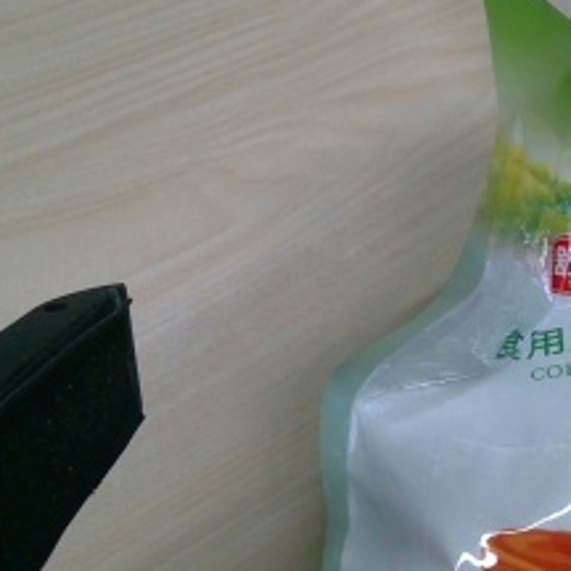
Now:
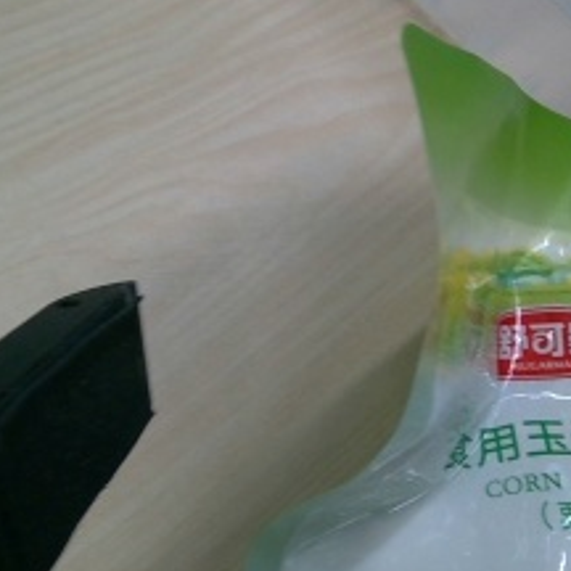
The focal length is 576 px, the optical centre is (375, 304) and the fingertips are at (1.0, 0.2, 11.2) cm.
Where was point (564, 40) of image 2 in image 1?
out of view
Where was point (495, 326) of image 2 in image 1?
[552, 247]
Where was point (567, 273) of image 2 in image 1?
out of view
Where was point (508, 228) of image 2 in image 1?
[570, 163]
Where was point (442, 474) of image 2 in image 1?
[494, 362]
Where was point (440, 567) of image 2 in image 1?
[485, 424]
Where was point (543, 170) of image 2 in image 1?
out of view
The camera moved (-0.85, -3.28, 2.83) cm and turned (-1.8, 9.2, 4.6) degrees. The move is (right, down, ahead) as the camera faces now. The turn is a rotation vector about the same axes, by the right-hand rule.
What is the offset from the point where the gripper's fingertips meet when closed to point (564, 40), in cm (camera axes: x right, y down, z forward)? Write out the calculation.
Same point in image 1: out of view, so can't triangulate
Estimated depth ≈ 17.8 cm
Right of the camera = (x - centre x) * depth / focal length = (564 - 375) * 17.8 / 576 = 5.8 cm
Down from the camera = (y - centre y) * depth / focal length = (40 - 304) * 17.8 / 576 = -8.2 cm
From the fingertips = (right, down, depth) - fingertips = (5.8, -8.2, 17.8) - (1.0, 0.2, 11.2) = (4.8, -8.4, 6.6) cm
Between the fingers? no
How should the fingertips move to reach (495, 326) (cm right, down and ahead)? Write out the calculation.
Same point in image 1: (552, 247)
Lens distortion: small
Without the rotation = (552, 247) rotated by (1.8, -9.2, -4.6) degrees = (450, 221)
Shift in y = 221 - 326 = -105 px
Pixels from centre = 221 - 304 = -83 px
Depth = (focal length * move down - pixels from centre * move ahead) / shift = (576 * (-3.28) - (-83) * 2.83) / (-105) = (-1889.28 - (-234.89)) / (-105) = -1654.39 / (-105) = 15.8 cm
Right of the camera = (x - centre x) * depth / focal length = (495 - 375) * 15.8 / 576 = 3.3 cm
Down from the camera = (y - centre y) * depth / focal length = (326 - 304) * 15.8 / 576 = 0.6 cm
From the fingertips = (right, down, depth) - fingertips = (3.3, 0.6, 15.8) - (1.0, 0.2, 11.2) = (2.3, 0.4, 4.6) cm
Between the fingers? no
